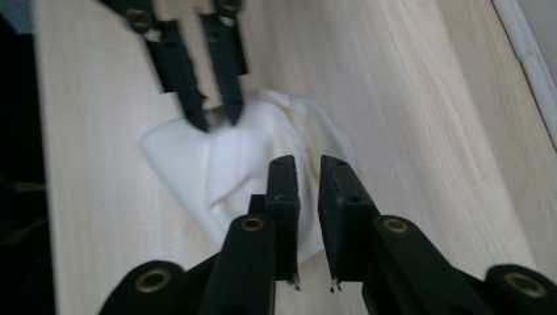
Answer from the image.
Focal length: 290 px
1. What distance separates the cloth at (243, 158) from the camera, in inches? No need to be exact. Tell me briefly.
The distance from the camera to the cloth at (243, 158) is 4 in.
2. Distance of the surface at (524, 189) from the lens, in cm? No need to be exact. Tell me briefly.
The surface at (524, 189) appears at a camera distance of 16 cm.
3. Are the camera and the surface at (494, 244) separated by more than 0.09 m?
Yes.
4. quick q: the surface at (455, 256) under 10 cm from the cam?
No.
